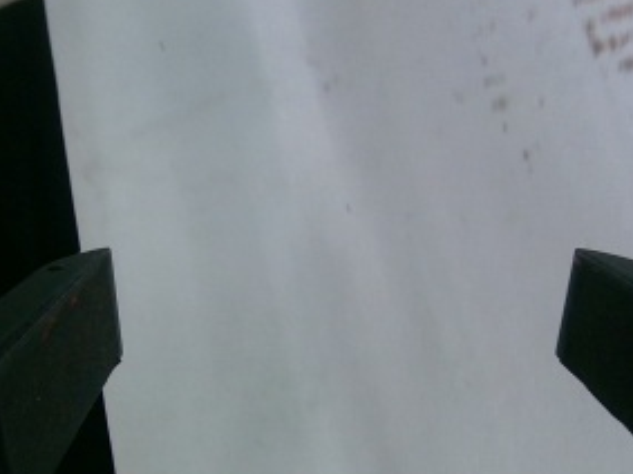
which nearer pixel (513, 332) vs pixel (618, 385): pixel (618, 385)
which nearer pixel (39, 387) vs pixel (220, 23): pixel (39, 387)
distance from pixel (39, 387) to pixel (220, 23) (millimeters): 190
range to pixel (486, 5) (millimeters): 200
